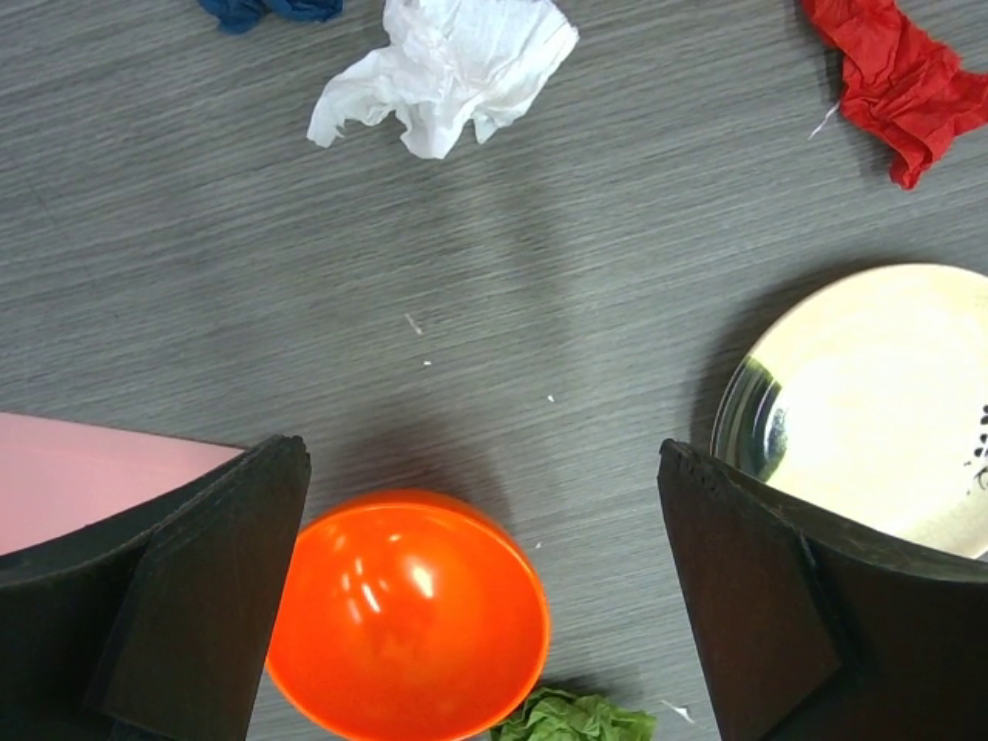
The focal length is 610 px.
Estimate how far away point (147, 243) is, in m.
0.243
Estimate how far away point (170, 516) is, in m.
0.092
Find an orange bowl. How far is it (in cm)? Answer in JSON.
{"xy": [405, 612], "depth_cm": 25.9}
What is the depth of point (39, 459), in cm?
26.7
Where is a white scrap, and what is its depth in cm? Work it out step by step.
Position in the image: (445, 70)
Edges: (332, 79), (548, 79)
Span in the image = 548 − 332 = 216 px
Actual span ≈ 7.7 cm
Depth = focal length × actual span / span in the image = 610 × 7.7 / 216 = 21.7 cm
